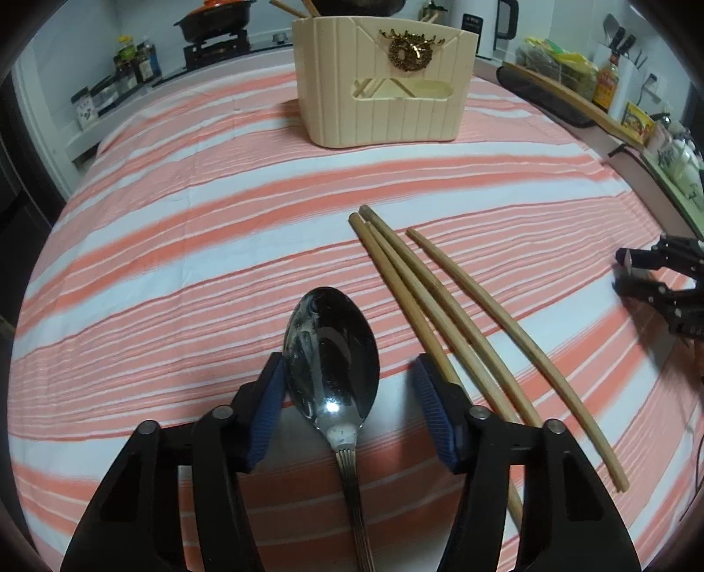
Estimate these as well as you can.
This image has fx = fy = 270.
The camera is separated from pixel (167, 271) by 151 mm.
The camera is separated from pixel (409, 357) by 124 mm.
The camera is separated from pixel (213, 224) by 172 mm.
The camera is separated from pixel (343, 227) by 167 mm.
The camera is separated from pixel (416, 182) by 194 mm.
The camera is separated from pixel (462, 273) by 145 mm.
